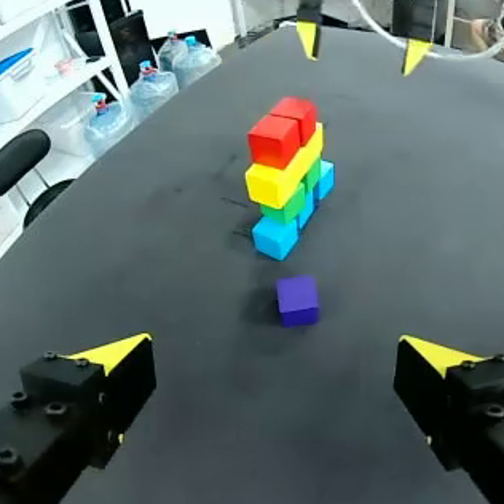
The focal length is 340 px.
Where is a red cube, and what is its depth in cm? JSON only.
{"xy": [275, 139], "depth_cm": 24.7}
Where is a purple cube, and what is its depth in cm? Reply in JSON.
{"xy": [295, 291], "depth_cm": 26.0}
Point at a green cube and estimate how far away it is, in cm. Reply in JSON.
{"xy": [284, 214], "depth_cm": 28.9}
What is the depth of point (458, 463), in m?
0.055
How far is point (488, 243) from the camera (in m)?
0.298
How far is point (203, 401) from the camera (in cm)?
23.2
